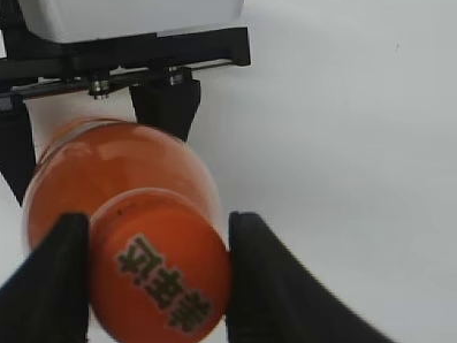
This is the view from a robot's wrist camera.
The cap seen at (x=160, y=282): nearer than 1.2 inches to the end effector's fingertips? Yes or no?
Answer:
Yes.
